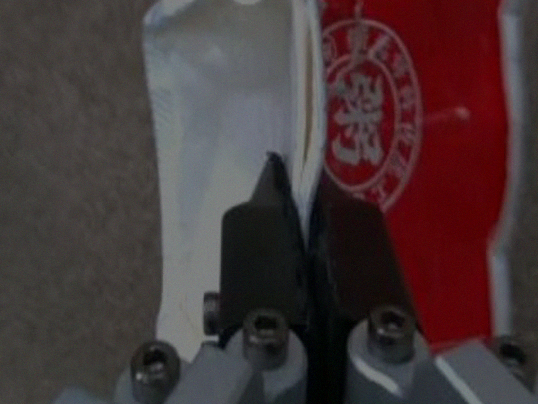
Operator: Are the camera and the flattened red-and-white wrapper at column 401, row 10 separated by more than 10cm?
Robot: yes
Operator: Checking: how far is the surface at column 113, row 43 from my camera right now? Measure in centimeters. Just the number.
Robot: 24.1
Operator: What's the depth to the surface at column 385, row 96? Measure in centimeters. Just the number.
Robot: 16.6
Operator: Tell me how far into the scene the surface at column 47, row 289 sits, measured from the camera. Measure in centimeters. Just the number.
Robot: 24.1
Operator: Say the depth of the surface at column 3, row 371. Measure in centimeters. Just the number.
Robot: 24.4
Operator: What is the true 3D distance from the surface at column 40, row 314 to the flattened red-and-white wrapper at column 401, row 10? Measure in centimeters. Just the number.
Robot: 17.8
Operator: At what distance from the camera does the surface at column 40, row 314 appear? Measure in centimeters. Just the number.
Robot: 24.1
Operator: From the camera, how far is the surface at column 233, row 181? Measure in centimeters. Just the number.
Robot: 15.1
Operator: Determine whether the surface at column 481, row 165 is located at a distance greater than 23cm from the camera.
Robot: no
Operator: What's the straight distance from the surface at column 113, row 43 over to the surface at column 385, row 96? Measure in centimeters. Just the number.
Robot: 13.1
